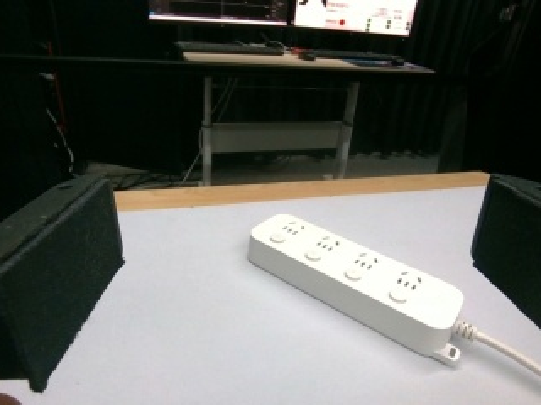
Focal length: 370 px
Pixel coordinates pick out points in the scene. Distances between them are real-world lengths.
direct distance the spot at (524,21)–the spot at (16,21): 176 cm
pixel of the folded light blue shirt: not in view
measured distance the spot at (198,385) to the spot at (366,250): 21 cm
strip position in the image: (357,280)
